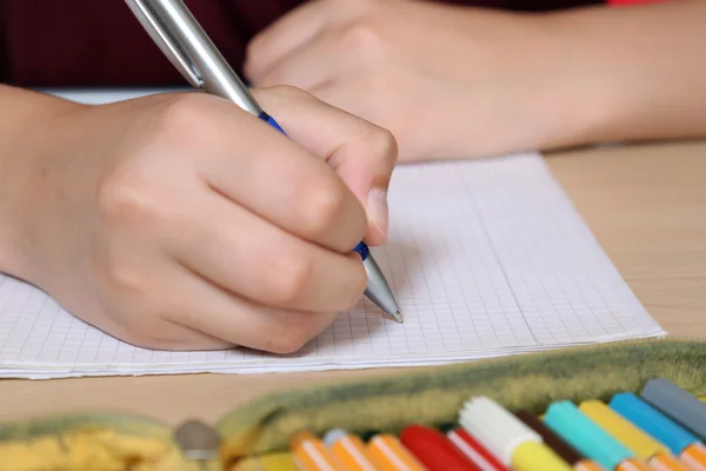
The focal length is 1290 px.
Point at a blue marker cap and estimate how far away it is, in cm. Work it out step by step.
Location: (652, 422)
Endpoints: (613, 396), (687, 445)
Apparent size = sqrt((687 - 613)^2 + (445 - 396)^2) = 89 px
Real size ≈ 2.2 cm
Depth = focal length * real size / apparent size = 1290 * 2.2 / 89 = 31.9 cm
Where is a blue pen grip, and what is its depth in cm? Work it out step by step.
Location: (277, 126)
Endpoints: (264, 112), (367, 257)
Apparent size = sqrt((367 - 264)^2 + (257 - 112)^2) = 178 px
Real size ≈ 5.2 cm
Depth = focal length * real size / apparent size = 1290 * 5.2 / 178 = 37.7 cm
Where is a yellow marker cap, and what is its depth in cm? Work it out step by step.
Location: (623, 430)
Endpoints: (583, 402), (668, 453)
Apparent size = sqrt((668 - 583)^2 + (453 - 402)^2) = 99 px
Real size ≈ 2.4 cm
Depth = focal length * real size / apparent size = 1290 * 2.4 / 99 = 31.3 cm
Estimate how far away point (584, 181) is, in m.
0.505
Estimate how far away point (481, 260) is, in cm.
43.1
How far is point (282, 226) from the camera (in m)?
0.349
